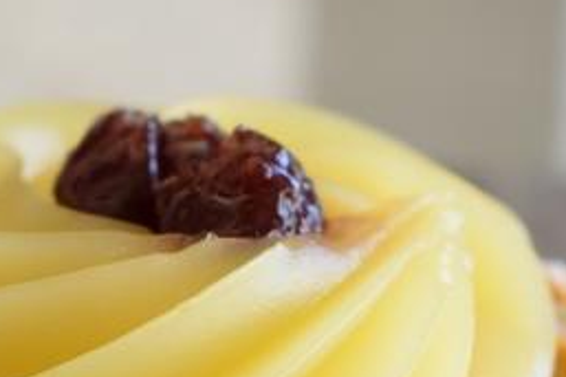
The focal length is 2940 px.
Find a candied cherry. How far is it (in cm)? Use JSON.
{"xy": [113, 168], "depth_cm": 25.0}
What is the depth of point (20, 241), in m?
0.244
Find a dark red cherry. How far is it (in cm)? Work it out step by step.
Location: (241, 192)
Edges: (155, 195), (313, 188)
Size in pixels = sqrt((313 - 155)^2 + (195 - 188)^2) = 158 px
Actual size ≈ 1.3 cm
Distance = focal length * actual size / size in pixels = 2940 * 1.3 / 158 = 24.2 cm
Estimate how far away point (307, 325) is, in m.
0.235
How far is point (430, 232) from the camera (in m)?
0.243
